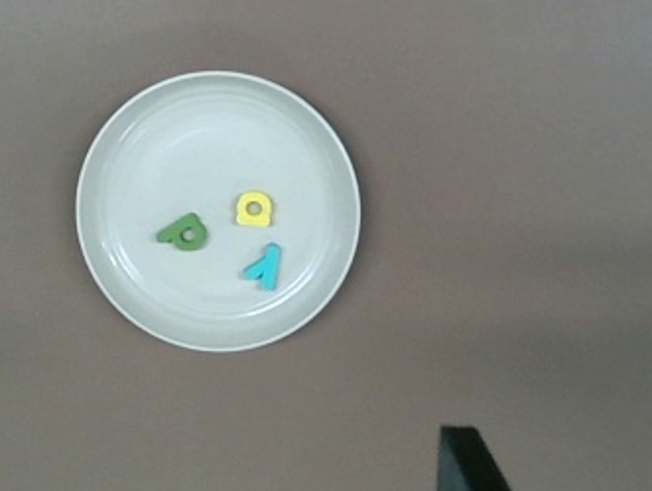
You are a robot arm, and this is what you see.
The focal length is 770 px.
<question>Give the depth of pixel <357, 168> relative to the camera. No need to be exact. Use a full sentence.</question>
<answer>The distance from the camera to pixel <357, 168> is 22 inches.</answer>
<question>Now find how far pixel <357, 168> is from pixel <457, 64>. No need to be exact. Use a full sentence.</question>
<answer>A string stretched from pixel <457, 64> to pixel <357, 168> would measure 4 inches.</answer>
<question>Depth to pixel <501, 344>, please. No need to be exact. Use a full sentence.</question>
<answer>From the viewpoint of this photo, pixel <501, 344> is 23 inches away.</answer>
